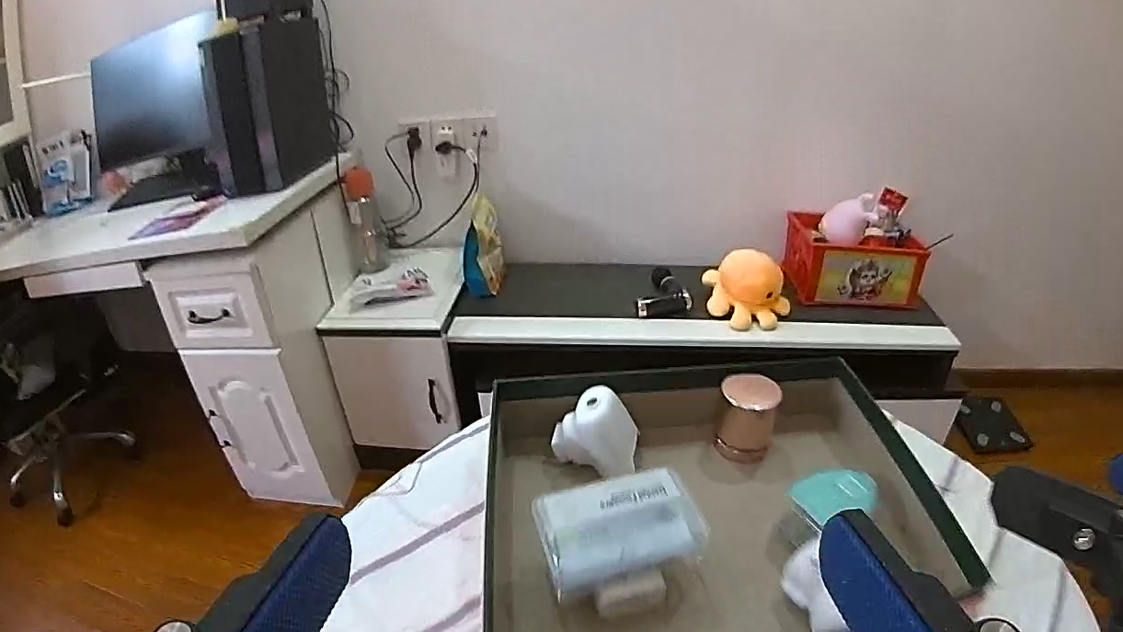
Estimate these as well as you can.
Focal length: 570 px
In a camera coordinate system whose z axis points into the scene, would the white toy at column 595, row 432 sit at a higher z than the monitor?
no
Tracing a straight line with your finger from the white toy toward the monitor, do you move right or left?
left
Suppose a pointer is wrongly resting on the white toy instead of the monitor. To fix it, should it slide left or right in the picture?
left
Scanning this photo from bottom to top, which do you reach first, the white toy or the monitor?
the white toy
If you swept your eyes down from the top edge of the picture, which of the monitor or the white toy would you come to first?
the monitor
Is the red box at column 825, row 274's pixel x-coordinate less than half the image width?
no
